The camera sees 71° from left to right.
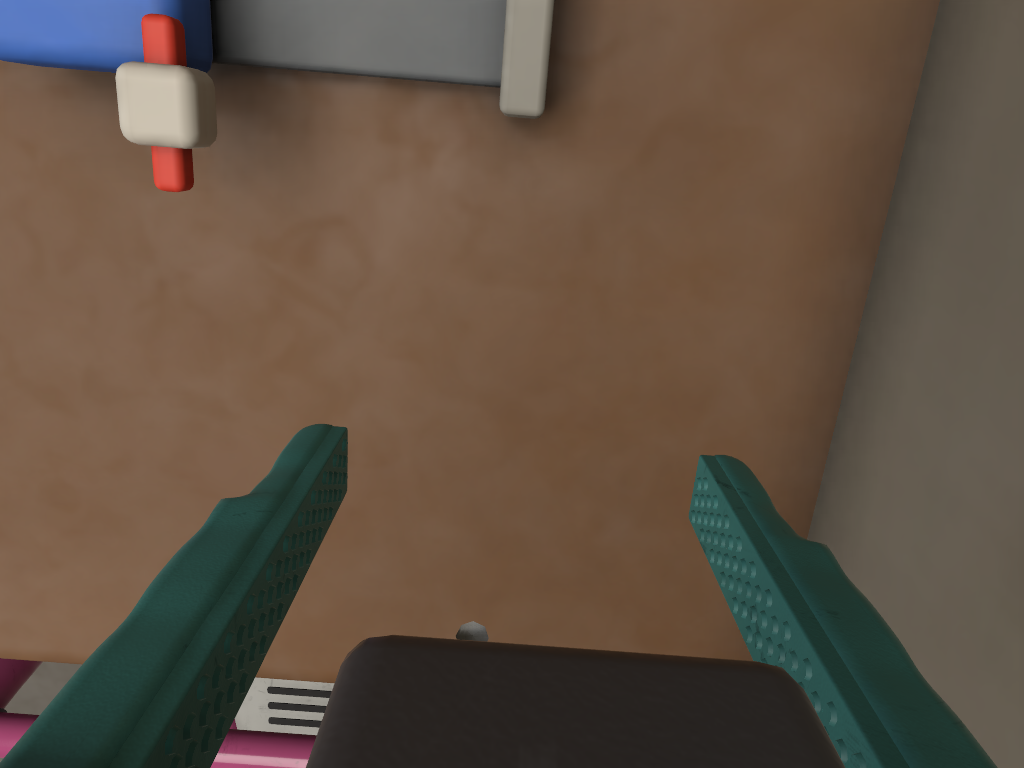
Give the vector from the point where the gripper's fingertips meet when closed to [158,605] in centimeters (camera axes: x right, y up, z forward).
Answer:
(-5.1, -1.0, -6.9)

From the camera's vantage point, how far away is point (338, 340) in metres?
0.307

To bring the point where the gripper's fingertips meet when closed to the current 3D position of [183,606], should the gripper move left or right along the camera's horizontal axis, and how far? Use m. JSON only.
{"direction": "left", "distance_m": 0.047}

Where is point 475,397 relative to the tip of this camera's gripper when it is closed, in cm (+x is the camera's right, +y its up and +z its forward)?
(-1.8, 1.5, 14.8)

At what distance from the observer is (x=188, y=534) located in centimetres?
34.0

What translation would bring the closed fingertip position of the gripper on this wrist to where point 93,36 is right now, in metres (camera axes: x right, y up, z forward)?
(-0.136, 0.132, 0.060)

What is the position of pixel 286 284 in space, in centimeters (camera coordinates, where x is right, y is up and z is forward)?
(-9.5, 4.2, 30.0)

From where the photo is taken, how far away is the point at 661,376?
1.019ft

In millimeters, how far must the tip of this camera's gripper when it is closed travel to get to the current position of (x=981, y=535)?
151

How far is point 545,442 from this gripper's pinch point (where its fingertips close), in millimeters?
155

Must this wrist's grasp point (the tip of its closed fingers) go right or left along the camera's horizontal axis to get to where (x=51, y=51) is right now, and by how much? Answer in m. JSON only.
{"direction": "left", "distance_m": 0.151}

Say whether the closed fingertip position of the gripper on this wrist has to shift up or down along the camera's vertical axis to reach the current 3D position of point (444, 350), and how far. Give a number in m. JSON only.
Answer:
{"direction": "up", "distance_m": 0.035}

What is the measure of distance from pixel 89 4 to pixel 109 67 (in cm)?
1.9

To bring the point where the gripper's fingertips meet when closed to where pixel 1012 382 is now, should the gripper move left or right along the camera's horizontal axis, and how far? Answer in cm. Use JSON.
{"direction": "right", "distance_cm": 14.5}

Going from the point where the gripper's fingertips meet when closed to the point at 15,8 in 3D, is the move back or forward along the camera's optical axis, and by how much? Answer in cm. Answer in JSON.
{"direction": "forward", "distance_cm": 5.7}

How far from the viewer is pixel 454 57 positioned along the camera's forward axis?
25.9cm

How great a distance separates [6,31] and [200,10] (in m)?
0.059

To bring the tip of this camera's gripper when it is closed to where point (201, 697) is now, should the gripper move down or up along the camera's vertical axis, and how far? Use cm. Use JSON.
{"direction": "down", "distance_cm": 1.8}

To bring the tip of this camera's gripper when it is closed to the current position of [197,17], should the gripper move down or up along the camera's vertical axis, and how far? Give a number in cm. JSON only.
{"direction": "up", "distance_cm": 14.4}
